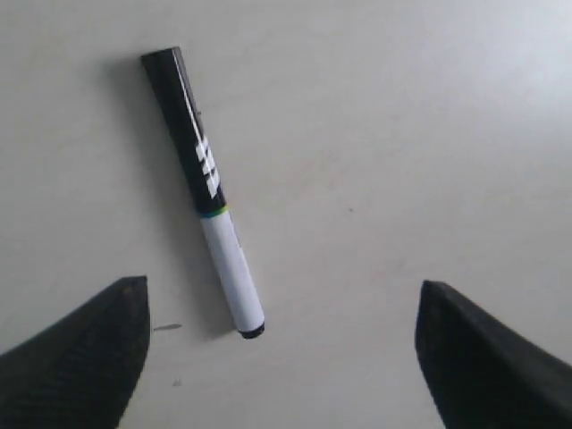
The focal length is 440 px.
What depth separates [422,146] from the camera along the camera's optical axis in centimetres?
26.1

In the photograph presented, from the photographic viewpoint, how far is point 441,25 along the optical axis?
0.816 feet

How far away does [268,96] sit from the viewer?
0.714 ft

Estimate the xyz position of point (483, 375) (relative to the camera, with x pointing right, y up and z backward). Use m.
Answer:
(0.039, -0.035, -0.086)

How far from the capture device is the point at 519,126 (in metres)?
0.288

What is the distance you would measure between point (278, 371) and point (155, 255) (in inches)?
4.02

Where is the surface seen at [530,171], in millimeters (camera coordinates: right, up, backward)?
(167, 16, -301)

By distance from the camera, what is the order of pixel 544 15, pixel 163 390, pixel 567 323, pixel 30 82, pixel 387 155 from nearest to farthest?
pixel 30 82
pixel 163 390
pixel 387 155
pixel 544 15
pixel 567 323

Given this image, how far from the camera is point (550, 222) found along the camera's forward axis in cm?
32.0

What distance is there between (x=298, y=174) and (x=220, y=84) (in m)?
0.061

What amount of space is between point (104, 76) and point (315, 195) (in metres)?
0.118

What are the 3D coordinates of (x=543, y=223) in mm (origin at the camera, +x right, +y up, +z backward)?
(185, -21, -317)

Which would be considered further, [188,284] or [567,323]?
[567,323]

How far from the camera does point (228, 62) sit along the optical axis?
0.678 ft

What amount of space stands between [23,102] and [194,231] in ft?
0.296

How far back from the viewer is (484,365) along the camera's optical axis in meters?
0.086

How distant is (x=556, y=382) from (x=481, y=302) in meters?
0.258

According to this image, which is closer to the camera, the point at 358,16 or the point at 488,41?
the point at 358,16

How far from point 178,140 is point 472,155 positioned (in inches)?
7.25

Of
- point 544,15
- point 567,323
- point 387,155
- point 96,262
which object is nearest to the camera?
point 96,262

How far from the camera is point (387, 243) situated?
265 millimetres

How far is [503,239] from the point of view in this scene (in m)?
0.305

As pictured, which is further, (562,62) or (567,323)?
(567,323)
